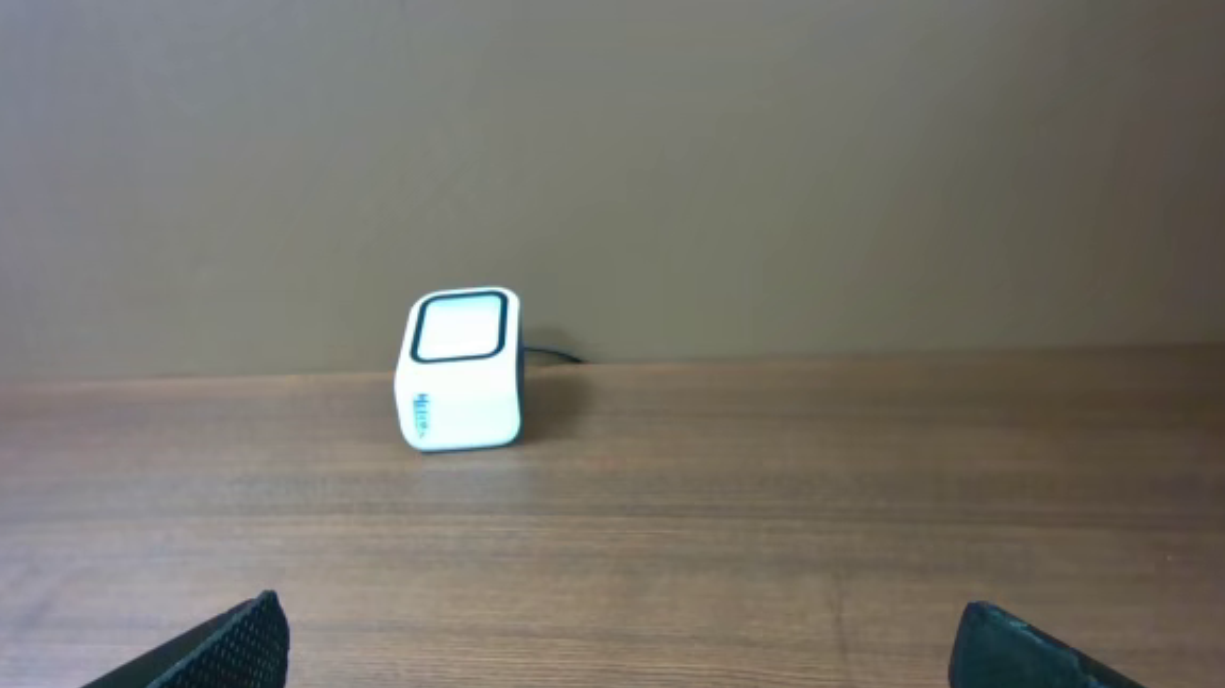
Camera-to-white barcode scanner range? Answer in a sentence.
That's 50 cm.
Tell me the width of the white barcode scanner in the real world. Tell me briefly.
The white barcode scanner: about 9 cm.
